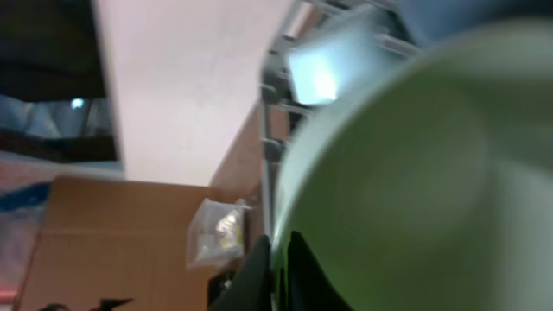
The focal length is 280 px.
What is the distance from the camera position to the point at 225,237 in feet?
2.494

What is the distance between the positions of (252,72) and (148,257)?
86.3cm

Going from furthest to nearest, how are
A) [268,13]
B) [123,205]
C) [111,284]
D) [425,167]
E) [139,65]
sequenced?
[123,205] → [111,284] → [139,65] → [268,13] → [425,167]

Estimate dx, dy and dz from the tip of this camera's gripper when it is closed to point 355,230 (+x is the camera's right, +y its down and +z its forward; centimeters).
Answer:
(4.0, 0.2, 4.3)

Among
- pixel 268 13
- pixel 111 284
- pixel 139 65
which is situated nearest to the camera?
pixel 268 13

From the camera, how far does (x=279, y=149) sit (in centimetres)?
38.2

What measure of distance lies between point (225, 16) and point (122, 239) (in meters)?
0.961

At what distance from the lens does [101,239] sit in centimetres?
106.5

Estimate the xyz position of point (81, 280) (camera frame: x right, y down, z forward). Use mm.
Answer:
(-684, 449, 986)

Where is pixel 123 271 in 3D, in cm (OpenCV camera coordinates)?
(-56.8, 44.3, 104.6)

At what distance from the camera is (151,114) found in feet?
2.622

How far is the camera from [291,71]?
27.7cm

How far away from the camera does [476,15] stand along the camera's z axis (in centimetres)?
13.5

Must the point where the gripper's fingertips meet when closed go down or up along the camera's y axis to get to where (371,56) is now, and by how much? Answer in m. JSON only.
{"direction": "up", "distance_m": 0.114}

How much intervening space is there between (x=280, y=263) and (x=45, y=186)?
134.1cm

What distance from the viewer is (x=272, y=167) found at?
1.201 feet

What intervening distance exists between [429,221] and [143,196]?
1241 millimetres

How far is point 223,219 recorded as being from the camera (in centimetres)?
79.2

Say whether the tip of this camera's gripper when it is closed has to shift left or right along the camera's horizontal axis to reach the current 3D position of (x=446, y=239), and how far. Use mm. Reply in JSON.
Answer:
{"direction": "right", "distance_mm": 87}

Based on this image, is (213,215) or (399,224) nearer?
(399,224)

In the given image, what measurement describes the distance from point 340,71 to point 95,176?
1232 millimetres

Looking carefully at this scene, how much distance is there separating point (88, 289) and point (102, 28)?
0.908 metres

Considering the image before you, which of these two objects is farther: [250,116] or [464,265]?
[250,116]

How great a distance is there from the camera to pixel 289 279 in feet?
0.219

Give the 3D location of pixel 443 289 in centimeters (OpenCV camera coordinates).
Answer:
(8.4, 6.7, 13.8)

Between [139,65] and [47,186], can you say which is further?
[47,186]

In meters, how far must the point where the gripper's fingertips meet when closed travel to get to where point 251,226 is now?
0.602
